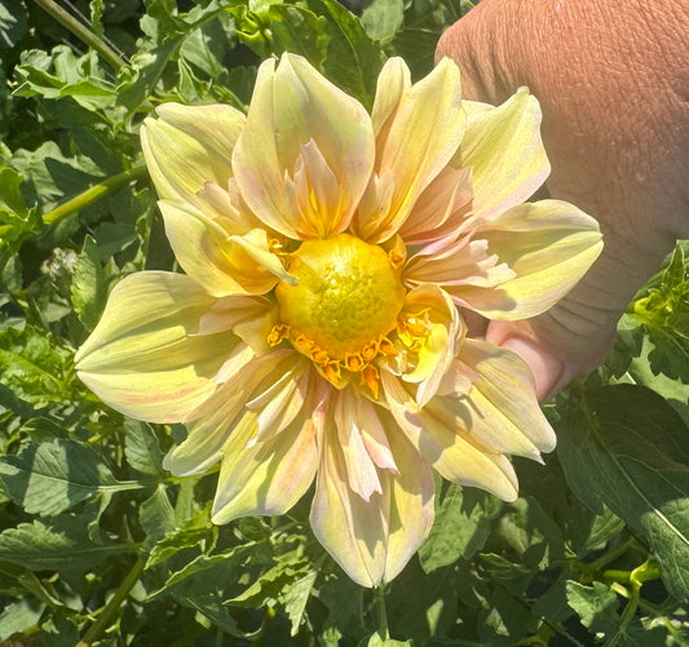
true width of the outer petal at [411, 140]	0.018 m
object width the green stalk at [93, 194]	0.004 m
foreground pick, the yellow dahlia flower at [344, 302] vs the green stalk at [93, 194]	the yellow dahlia flower
